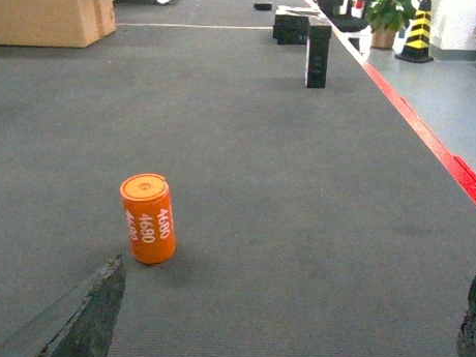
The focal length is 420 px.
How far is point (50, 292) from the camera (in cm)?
38.6
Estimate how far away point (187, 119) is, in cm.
75.0
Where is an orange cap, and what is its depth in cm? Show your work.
Pixel: (148, 217)
Edges: (141, 174), (158, 263)
Size in pixels = sqrt((158 - 141)**2 + (263 - 174)**2) = 91 px
True size ~ 9.0 cm
Depth = focal length * true size / size in pixels = 420 * 9.0 / 91 = 41.5 cm
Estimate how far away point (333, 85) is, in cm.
93.5
